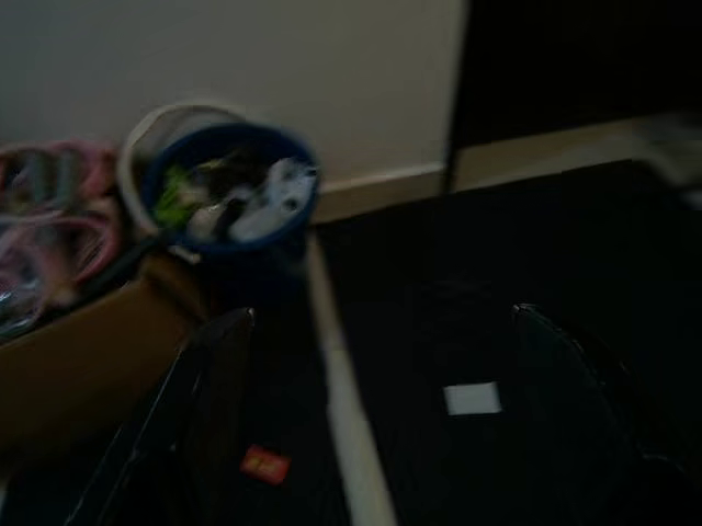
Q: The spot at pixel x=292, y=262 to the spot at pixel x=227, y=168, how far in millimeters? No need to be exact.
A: Approximately 213 millimetres
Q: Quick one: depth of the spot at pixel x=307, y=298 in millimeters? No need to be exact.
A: Approximately 1004 millimetres
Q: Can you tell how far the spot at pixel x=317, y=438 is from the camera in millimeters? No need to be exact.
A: Approximately 818 millimetres
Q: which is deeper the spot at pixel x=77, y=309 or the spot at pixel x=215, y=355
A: The spot at pixel x=77, y=309
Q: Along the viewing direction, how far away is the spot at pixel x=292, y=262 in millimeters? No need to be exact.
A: Approximately 871 millimetres
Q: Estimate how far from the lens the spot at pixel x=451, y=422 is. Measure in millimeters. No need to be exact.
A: Approximately 812 millimetres
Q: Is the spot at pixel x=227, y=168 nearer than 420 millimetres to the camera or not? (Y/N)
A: N
